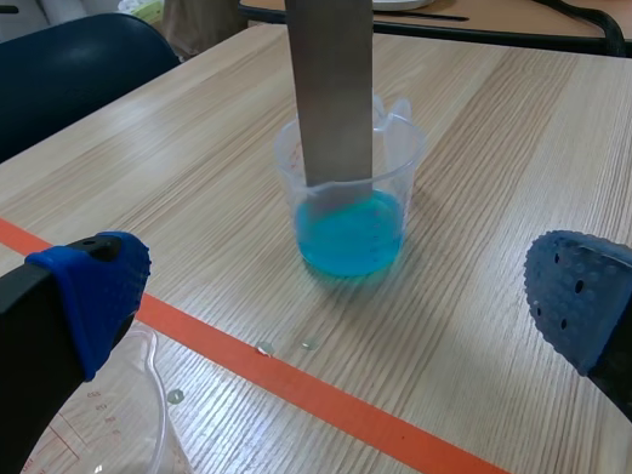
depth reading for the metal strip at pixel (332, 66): 22.6 cm
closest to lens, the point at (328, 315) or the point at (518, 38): The point at (328, 315)
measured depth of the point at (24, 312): 7.4 cm
